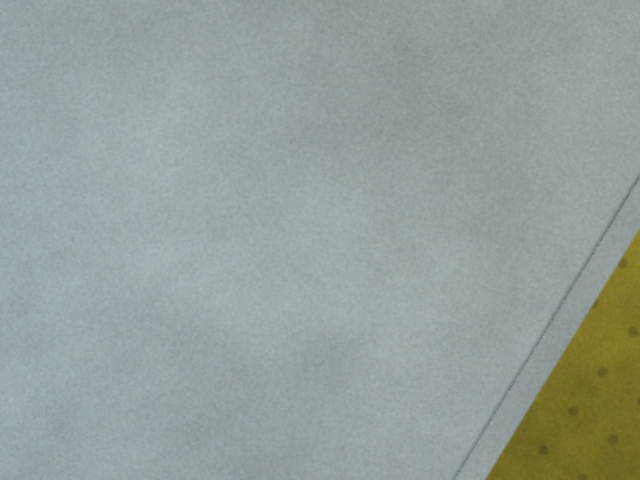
[request] How far from the camera would you say the point at (554, 164) is? A rough figure will do.
[reply] It's roughly 23 cm from the lens.
[request] If I drew a straight line from the point at (371, 352) to the point at (554, 164), how long would it be? A rough figure will do.
[reply] Roughly 6 cm.
[request] How far from the point at (70, 258) is the point at (491, 344)? A rough figure will do.
[reply] They're about 10 cm apart.
[request] Looking at this photo, what's the depth of the point at (115, 173)? A rough figure will do.
[reply] About 23 cm from the camera.
[request] What's the depth to the point at (70, 258)? A rough figure will do.
[reply] I'd estimate 24 cm.
[request] The point at (371, 352) — depth? A rough figure will do.
[reply] 24 cm or so.
[request] Give me the depth of the point at (425, 58). A rough figure will do.
[reply] The depth is 23 cm.
